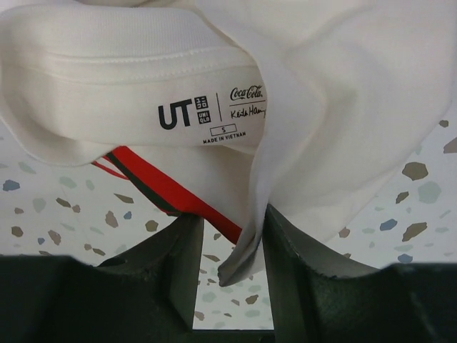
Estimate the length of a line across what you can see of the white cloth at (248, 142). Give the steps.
Real size ≈ 22.5 cm
Opposite edges: (19, 142), (419, 142)
Size in pixels = 419 − 19 = 400 px
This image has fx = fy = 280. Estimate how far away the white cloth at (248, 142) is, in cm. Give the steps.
Distance = focal length × real size / size in pixels = 280 × 22.5 / 400 = 15.8 cm
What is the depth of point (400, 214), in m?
0.246
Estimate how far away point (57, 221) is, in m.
0.275
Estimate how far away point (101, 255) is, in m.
0.298
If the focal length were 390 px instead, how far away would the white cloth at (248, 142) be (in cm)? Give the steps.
Distance = focal length × real size / size in pixels = 390 × 22.5 / 400 = 21.9 cm
